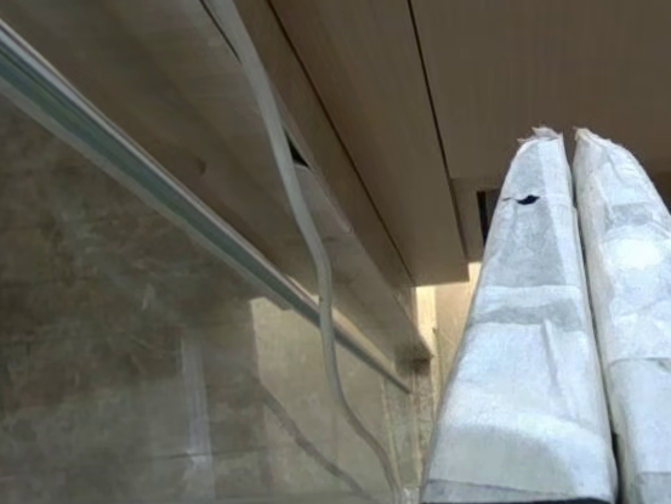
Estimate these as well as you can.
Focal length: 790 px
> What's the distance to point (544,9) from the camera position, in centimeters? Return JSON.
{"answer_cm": 33.4}
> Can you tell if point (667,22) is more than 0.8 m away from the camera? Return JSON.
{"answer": false}
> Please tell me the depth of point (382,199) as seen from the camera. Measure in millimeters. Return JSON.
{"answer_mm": 571}
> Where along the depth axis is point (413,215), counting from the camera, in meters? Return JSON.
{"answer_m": 0.606}
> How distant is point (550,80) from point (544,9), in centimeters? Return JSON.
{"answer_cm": 7.2}
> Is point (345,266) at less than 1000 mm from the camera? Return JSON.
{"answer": true}
